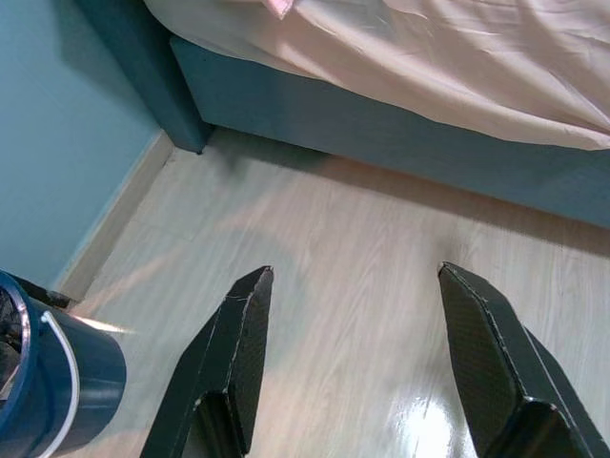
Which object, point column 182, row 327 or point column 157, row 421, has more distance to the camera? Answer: point column 182, row 327
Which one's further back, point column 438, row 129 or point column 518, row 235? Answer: point column 518, row 235
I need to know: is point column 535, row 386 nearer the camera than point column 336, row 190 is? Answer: Yes.
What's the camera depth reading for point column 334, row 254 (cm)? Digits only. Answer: 76.6
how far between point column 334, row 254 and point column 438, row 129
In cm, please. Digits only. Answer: 31.6
